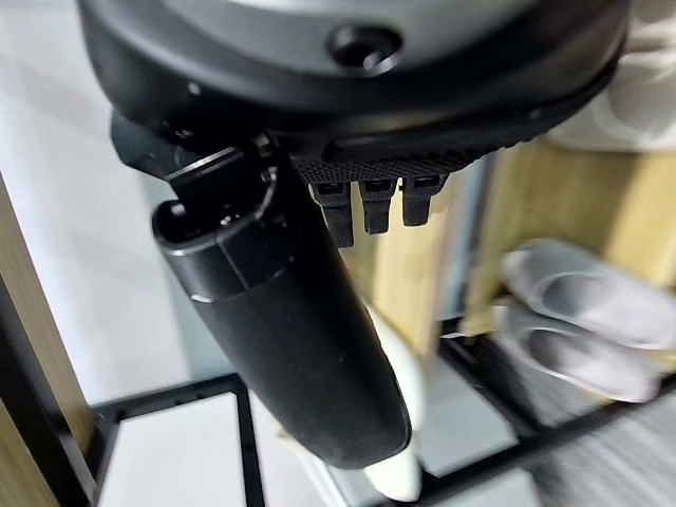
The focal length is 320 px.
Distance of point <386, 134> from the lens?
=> About 5.5 centimetres.
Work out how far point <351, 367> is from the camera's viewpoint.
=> It's roughly 7.5 centimetres from the lens.
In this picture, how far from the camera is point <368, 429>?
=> 8.6 centimetres from the camera.
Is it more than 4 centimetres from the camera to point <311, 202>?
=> Yes.
